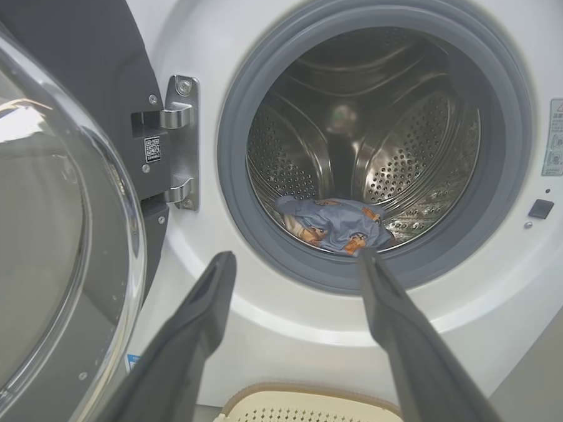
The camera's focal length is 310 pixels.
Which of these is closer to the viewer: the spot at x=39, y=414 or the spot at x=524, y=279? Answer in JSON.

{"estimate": "spot at x=39, y=414"}

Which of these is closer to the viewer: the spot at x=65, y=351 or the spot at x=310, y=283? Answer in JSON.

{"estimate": "spot at x=65, y=351"}

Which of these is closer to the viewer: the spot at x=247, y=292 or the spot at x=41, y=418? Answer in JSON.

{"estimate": "spot at x=41, y=418"}

